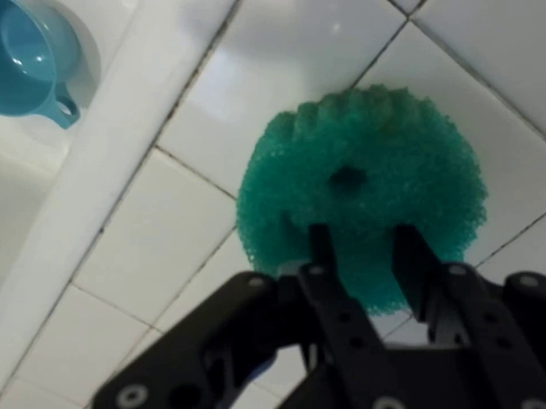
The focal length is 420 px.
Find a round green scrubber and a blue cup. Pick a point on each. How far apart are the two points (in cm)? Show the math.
Round green scrubber: at (362, 166), depth ≈ 14.9 cm
Blue cup: at (5, 44), depth ≈ 36.0 cm
Difference in the image plane ≈ 29.8 cm
Depth difference = 36.0 − 14.9 = 21.1 cm
Straight-line distance = √(difference in the image plane² + depth difference²) = √(29.8² + 21.1²) = 36.5 cm
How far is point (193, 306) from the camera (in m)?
0.248
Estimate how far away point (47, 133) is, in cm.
40.0
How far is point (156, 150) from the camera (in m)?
0.201
